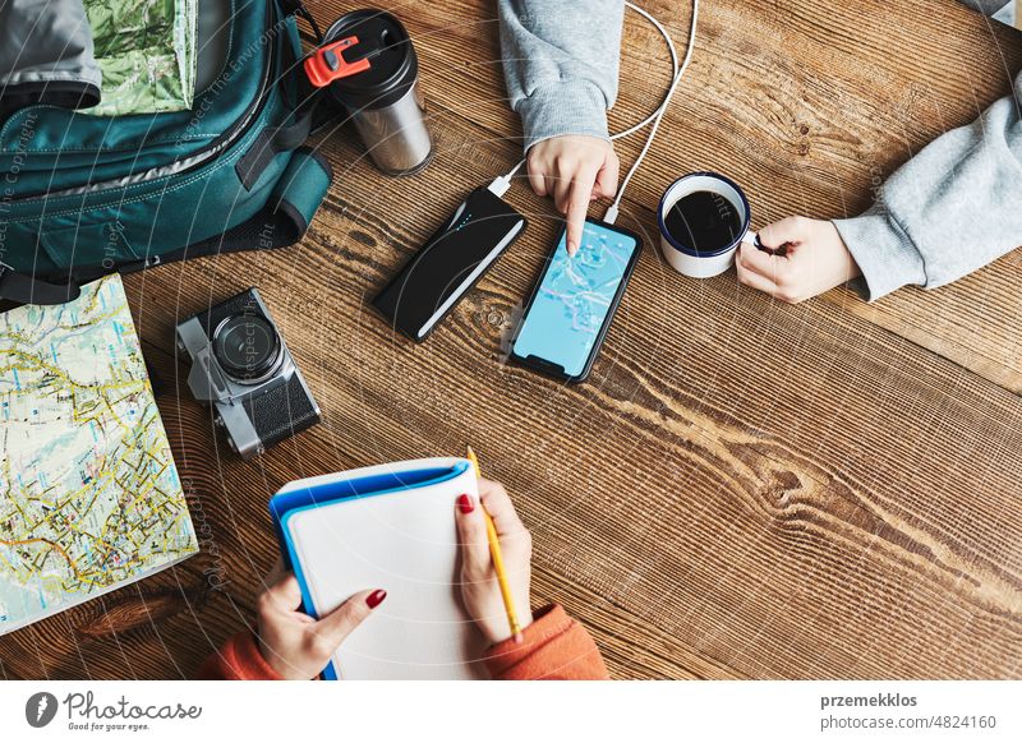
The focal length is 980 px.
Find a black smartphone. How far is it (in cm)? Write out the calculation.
Pixel: (575, 301)
Opposite edges: (538, 370), (616, 226)
Size in pixels = √((616 − 538)² + (370 − 226)²) = 164 px
True size ≈ 14.3 cm
Depth = focal length × true size / size in pixels = 980 × 14.3 / 164 = 85.5 cm
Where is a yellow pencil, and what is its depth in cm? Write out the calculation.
Pixel: (497, 562)
Opposite edges: (469, 447), (518, 641)
Size in pixels = √((518 − 469)² + (641 − 447)²) = 200 px
True size ≈ 15.3 cm
Depth = focal length × true size / size in pixels = 980 × 15.3 / 200 = 75.0 cm
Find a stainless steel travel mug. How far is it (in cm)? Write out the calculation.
Pixel: (383, 91)
Opposite edges: (360, 10), (405, 174)
Size in pixels = √((405 − 360)² + (174 − 10)²) = 170 px
True size ≈ 13.9 cm
Depth = focal length × true size / size in pixels = 980 × 13.9 / 170 = 80.1 cm
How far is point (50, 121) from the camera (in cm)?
79.4
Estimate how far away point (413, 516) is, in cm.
76.6
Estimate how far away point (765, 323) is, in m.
0.853
